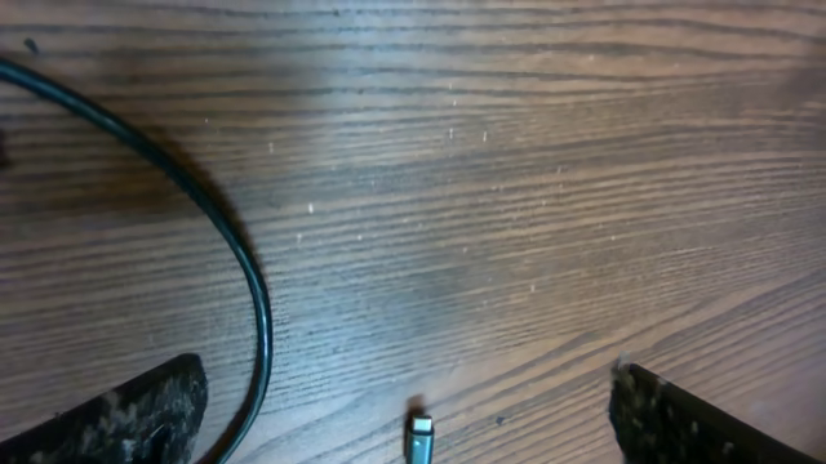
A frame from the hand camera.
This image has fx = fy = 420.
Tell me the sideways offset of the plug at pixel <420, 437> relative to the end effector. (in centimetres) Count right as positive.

+0.3

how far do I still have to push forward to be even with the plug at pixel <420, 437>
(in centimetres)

5.0

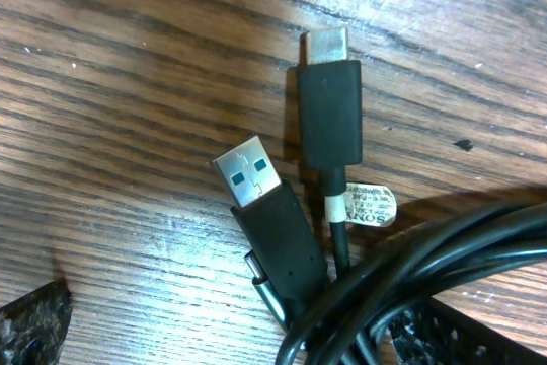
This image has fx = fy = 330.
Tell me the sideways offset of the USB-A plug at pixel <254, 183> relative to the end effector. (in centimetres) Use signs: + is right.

+0.6

